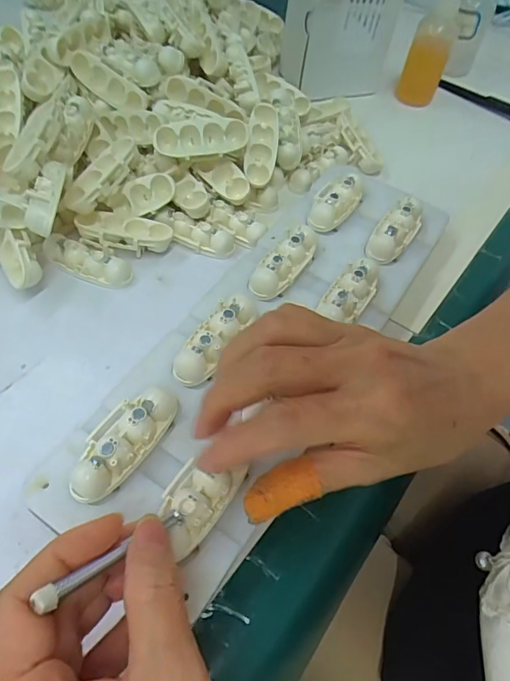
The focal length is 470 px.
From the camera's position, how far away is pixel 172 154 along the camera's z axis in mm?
328

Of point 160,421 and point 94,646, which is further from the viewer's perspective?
point 160,421

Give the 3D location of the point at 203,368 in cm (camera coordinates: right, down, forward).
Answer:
(-2.8, 1.5, 25.2)

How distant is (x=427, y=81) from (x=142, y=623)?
0.525 metres

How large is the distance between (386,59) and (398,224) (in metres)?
0.269

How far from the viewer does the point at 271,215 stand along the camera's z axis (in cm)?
35.9

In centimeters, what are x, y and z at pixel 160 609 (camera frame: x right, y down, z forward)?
(-3.0, 8.6, 15.2)

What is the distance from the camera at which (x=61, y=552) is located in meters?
0.163

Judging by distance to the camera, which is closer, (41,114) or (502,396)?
(502,396)

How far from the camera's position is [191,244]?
0.332 metres

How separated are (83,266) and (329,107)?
26.2 centimetres

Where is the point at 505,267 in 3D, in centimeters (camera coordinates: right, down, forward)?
(19.0, -5.5, 36.0)

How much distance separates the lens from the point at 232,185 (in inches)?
13.49

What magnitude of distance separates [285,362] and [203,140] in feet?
0.702

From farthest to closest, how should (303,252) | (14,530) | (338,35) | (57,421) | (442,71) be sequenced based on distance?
(442,71) → (338,35) → (303,252) → (57,421) → (14,530)

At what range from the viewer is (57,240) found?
313 mm

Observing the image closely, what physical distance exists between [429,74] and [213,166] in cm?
27.4

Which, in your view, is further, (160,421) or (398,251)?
(398,251)

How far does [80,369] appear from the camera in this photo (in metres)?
0.276

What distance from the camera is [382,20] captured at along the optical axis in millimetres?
424

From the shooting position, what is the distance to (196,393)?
25.2cm

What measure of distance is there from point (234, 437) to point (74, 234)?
212 millimetres

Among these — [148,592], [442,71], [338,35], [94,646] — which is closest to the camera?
[148,592]
